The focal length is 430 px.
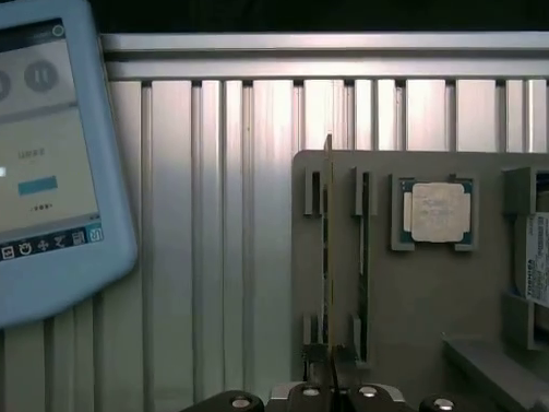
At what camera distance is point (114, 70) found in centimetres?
34.3

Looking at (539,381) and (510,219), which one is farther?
(510,219)

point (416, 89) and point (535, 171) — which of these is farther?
point (416, 89)

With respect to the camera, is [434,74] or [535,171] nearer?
[535,171]

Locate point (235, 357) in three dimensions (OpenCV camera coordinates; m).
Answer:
(-0.031, 0.119, 0.334)

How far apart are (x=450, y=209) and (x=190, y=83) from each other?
0.720 ft

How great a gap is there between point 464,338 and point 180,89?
291mm

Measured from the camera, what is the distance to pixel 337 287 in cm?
32.3

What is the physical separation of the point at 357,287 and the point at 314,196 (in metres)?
0.08

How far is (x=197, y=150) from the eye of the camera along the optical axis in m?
0.34

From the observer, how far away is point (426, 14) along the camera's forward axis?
1.12 m

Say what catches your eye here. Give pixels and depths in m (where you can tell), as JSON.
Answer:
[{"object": "ram", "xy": [327, 244]}, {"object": "blue teach pendant", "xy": [22, 166], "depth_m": 0.313}, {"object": "square processor chip", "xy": [438, 212], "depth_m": 0.308}]

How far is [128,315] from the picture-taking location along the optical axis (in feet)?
1.11

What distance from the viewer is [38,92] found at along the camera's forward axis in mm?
315

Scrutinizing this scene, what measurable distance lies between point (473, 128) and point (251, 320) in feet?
0.75

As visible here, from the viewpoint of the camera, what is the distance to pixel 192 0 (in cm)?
116.3

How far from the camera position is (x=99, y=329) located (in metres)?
0.34

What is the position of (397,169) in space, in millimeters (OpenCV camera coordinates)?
(94, -27, 323)
